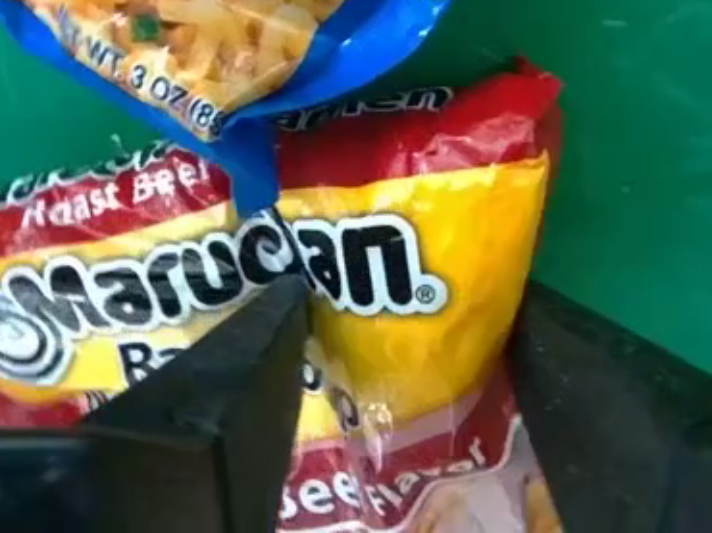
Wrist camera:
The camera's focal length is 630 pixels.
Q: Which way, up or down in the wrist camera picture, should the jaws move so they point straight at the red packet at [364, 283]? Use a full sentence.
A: The gripper, to aim squarely at the red packet at [364, 283], must move in the image up.
